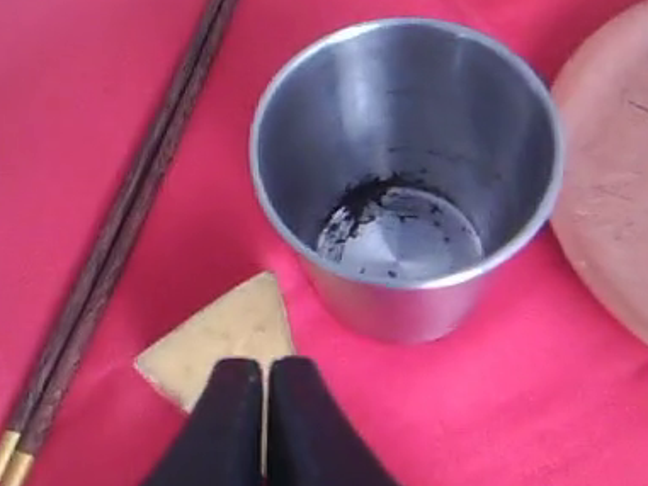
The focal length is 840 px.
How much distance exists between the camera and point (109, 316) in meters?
0.284

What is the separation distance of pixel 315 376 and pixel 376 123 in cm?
16.3

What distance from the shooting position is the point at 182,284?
287mm

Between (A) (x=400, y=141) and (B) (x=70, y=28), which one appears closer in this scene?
(A) (x=400, y=141)

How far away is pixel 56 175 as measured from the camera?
308 millimetres

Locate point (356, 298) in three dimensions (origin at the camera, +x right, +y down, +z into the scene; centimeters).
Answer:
(0.8, 1.4, 21.7)

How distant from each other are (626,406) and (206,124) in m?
0.170

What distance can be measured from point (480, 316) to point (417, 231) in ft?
0.117

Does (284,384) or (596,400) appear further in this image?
(596,400)

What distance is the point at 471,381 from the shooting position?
26.5cm

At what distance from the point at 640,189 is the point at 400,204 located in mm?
76

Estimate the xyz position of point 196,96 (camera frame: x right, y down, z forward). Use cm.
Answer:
(-4.9, -5.7, 31.7)

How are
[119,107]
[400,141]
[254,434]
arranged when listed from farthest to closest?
[119,107] → [400,141] → [254,434]

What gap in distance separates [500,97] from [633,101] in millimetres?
83

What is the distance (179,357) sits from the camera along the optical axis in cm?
23.9

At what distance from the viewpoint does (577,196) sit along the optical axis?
278mm

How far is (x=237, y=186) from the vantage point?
0.988ft

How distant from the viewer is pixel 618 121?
0.949 ft

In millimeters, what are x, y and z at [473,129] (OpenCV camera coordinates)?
(44, -34, 250)

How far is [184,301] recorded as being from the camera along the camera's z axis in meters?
0.284

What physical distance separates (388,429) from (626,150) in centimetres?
12.1

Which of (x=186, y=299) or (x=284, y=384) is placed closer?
(x=284, y=384)

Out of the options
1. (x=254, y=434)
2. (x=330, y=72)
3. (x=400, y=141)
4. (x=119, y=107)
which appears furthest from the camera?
(x=119, y=107)
